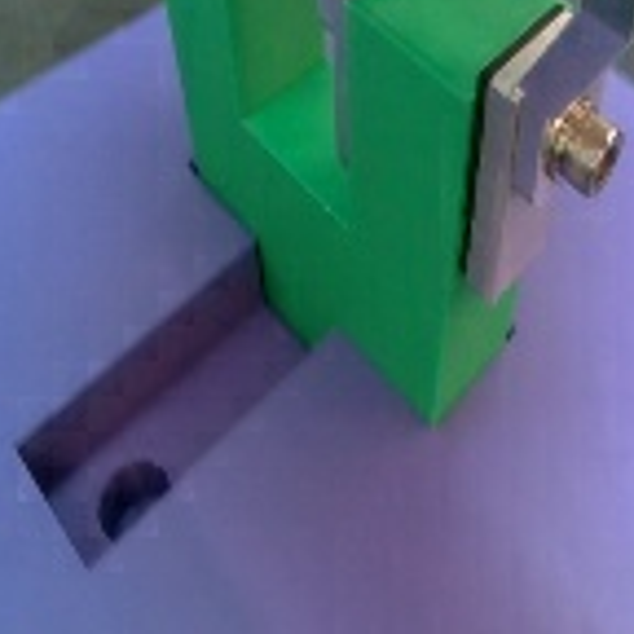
Weighing the board at (614,490) against the spot at (169,6) for camera distance, the nearer is the board at (614,490).
The spot at (526,477) lies at roughly 161 millimetres from the camera.
Taking depth into account, the board at (614,490) and the spot at (116,99) are 182 millimetres apart.
Seen from the camera, the spot at (116,99) lies at a depth of 240 millimetres.
The depth of the spot at (173,138) is 228 millimetres.
The spot at (169,6) and the spot at (526,477) are 129 millimetres apart.
Of the spot at (55,270) and the spot at (376,143), the camera is farther from the spot at (55,270).
Relative to the camera, the spot at (253,543) sits at a depth of 157 millimetres.
